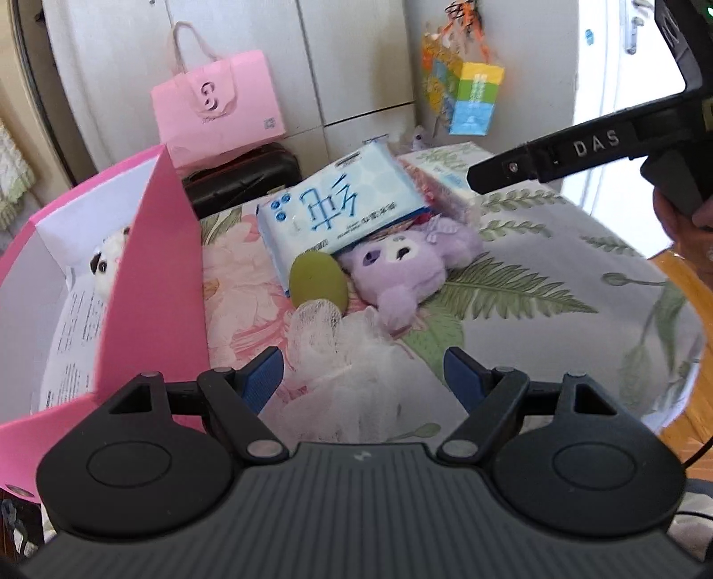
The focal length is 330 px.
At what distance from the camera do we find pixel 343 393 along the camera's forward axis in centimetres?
15.2

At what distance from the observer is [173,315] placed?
0.176m

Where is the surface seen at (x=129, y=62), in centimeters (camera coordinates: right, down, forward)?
(-60.8, -56.1, 58.0)

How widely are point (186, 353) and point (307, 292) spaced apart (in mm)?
87

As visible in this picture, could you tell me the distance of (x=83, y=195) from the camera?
255 millimetres

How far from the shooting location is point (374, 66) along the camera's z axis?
2.984 feet

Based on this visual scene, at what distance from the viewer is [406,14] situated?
0.834 m

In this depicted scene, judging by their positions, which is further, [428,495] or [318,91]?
[318,91]

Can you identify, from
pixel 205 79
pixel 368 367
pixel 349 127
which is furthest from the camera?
pixel 349 127

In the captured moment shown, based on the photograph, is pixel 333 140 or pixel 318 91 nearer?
pixel 318 91

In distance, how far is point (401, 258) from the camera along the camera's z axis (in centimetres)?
20.9

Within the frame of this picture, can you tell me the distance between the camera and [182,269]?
226 millimetres

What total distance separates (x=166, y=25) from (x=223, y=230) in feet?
2.433

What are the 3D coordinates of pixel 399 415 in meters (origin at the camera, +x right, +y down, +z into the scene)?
(0.022, 0.079, 0.174)

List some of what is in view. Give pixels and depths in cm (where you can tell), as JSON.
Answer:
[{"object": "floral bed sheet", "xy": [557, 267], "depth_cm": 23.7}, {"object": "white panda plush", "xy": [109, 261], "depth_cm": 21.0}, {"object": "purple plush toy", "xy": [401, 272], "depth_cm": 20.2}, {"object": "pink box", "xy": [147, 285], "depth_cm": 15.1}, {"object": "green egg-shaped sponge", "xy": [317, 279], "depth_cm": 21.5}, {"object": "white mesh bath puff", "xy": [330, 343]}]

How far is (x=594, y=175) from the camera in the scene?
24.11 inches

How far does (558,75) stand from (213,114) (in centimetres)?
78.3

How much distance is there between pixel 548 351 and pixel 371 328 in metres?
0.118
